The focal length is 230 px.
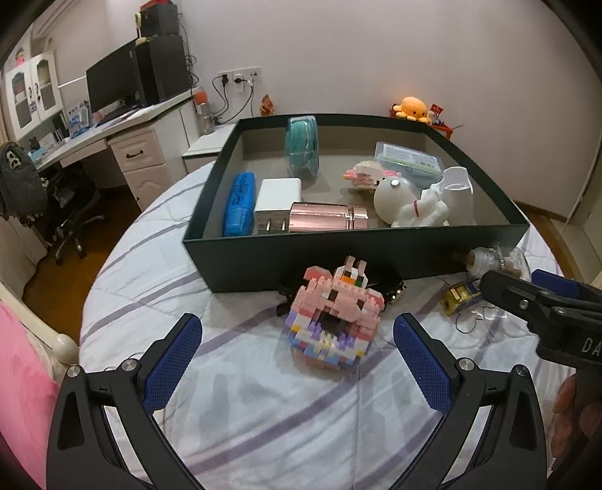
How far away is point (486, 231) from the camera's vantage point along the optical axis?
12.7 cm

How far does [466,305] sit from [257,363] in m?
0.160

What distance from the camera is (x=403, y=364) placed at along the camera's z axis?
0.122 metres

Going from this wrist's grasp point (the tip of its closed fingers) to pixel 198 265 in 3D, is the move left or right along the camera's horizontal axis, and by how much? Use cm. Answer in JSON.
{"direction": "left", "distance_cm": 6.2}

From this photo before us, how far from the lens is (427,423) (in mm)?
92

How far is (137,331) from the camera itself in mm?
135

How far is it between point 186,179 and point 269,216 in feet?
0.544

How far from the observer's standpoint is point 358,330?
4.66 inches

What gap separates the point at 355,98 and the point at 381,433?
4.609 ft

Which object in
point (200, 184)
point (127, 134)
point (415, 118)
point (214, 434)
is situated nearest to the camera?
point (214, 434)

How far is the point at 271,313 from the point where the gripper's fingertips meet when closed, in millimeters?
28

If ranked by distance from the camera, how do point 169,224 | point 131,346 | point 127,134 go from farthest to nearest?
point 127,134, point 169,224, point 131,346

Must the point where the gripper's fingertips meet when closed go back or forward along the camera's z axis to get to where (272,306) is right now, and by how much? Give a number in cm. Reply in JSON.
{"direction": "forward", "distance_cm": 2.4}

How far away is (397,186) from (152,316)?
0.218 meters

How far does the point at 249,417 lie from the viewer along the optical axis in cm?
10.4

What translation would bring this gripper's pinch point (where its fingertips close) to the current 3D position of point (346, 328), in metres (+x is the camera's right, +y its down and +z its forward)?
(0.029, 0.010, -0.008)

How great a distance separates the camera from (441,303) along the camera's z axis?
0.488 ft

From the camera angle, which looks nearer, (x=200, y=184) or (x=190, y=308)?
(x=190, y=308)

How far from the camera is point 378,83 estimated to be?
0.996 m

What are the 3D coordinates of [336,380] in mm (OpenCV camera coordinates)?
(24, 77, 119)

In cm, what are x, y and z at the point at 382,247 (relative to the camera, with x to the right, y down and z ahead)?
(5.2, 0.0, 13.3)

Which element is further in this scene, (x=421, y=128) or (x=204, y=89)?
(x=204, y=89)

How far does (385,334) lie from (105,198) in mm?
2442

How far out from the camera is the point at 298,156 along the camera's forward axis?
0.232 meters

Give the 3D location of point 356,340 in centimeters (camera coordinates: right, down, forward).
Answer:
(3.3, 5.0, 11.6)

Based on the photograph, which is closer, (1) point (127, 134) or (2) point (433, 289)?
(2) point (433, 289)

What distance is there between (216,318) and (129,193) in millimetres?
2081
